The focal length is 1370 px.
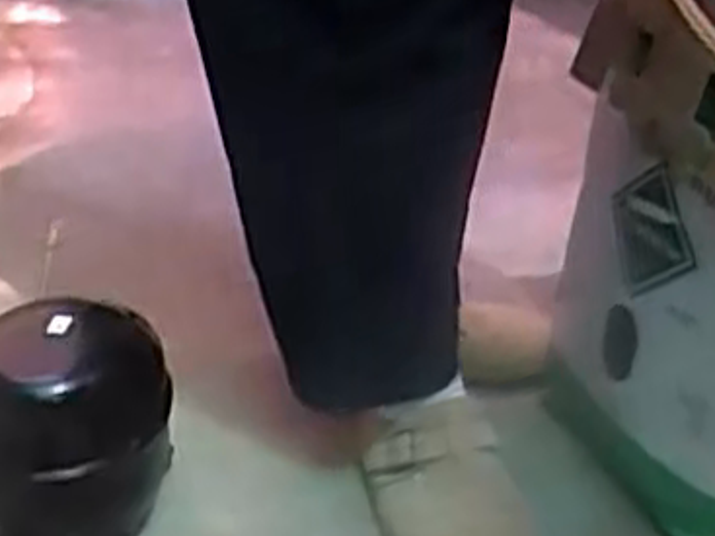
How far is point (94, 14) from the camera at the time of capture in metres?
1.819

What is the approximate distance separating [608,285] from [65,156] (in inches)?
28.80

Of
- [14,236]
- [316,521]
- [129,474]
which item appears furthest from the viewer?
[14,236]

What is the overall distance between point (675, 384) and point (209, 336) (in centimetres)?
45.0

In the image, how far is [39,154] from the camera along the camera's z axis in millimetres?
1570

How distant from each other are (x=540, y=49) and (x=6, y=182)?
74.2 centimetres

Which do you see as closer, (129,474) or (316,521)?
(129,474)

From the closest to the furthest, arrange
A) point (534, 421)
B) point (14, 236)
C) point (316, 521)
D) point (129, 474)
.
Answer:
1. point (129, 474)
2. point (316, 521)
3. point (534, 421)
4. point (14, 236)

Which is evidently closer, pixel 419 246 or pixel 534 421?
pixel 419 246

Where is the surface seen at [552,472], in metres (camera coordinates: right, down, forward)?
(0.163, 0.171, 1.147)

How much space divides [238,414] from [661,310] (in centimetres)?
44.0

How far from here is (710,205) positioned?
0.961 metres

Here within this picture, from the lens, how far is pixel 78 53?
172.6 cm

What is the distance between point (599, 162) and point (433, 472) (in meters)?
0.282

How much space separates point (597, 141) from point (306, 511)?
37.2 centimetres

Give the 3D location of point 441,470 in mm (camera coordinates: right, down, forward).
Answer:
(62, 150, 1020)

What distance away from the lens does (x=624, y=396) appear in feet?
3.342

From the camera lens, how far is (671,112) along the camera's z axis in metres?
0.952

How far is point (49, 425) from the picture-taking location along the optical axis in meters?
0.910

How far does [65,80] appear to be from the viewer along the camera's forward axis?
169.9 centimetres

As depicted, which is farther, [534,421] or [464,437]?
[534,421]

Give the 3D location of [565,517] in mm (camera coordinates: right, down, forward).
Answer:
(163, 194, 1071)

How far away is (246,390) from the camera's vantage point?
1258 millimetres
